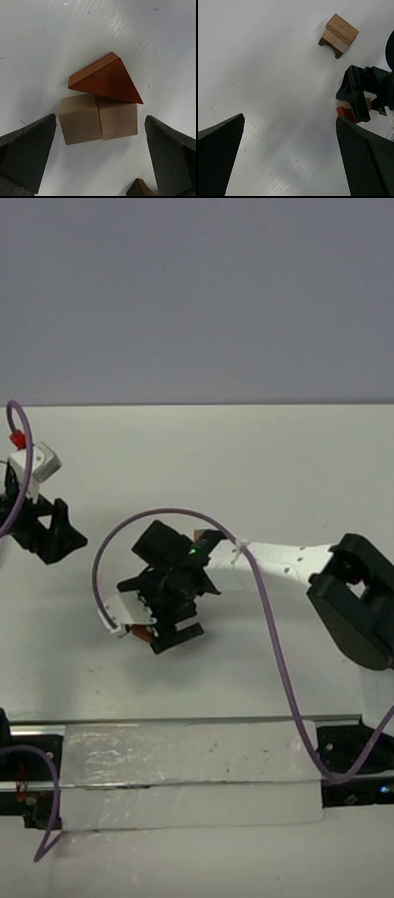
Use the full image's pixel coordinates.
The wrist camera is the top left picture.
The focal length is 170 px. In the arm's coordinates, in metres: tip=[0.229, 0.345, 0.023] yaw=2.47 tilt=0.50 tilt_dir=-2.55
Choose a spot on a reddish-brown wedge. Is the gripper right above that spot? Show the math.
Reddish-brown wedge: at (106, 79)
Where the gripper would land: (99, 118)
Gap right in the picture ~ 0.003 m
Gap up in the picture ~ 0.041 m
Picture right, in the arm's axes = (cos(yaw), sin(yaw)) = (cos(2.47), sin(2.47)) = (-0.783, 0.622)
Picture up, in the arm's axes = (-sin(yaw), cos(yaw)) = (-0.622, -0.783)
Move = gap right * picture right + gap up * picture up = 0.003 * (-0.783, 0.622) + 0.041 * (-0.622, -0.783) = (-0.028, -0.030) m
Target = tip + move = (0.229, 0.345) + (-0.028, -0.030) = (0.201, 0.315) m
Length of the move = sqrt((-0.028)**2 + (-0.030)**2) = 0.041 m
Lined up (within 0.02 m)? 0.041 >= 0.02, so no
